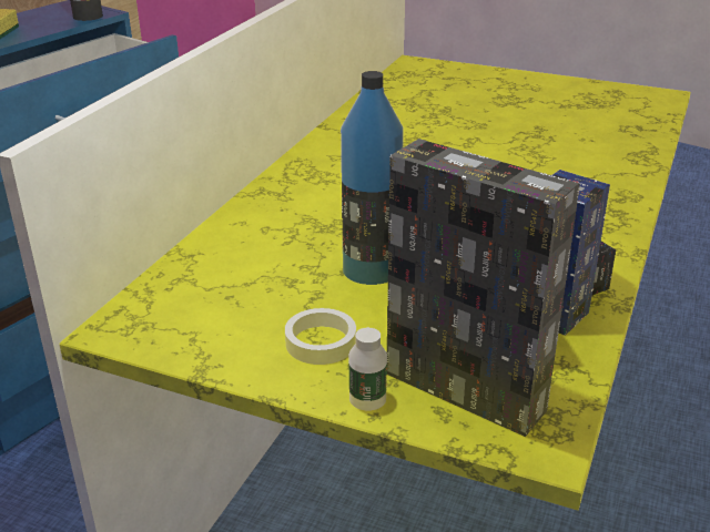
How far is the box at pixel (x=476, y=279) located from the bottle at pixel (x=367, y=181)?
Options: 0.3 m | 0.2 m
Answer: 0.3 m
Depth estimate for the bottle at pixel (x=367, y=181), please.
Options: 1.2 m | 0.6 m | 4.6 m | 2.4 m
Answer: 1.2 m
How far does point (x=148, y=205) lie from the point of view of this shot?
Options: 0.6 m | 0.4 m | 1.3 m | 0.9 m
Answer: 1.3 m
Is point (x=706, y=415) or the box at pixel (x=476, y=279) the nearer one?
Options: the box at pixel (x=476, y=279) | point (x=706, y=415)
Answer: the box at pixel (x=476, y=279)
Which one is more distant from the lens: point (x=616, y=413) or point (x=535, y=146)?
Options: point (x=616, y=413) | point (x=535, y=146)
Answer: point (x=616, y=413)
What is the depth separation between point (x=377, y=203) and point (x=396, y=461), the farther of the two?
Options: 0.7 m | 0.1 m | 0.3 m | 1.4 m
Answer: 0.7 m
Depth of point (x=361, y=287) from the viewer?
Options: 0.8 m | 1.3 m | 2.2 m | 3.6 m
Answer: 1.3 m
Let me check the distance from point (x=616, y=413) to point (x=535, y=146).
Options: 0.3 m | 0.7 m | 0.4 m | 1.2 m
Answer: 0.7 m
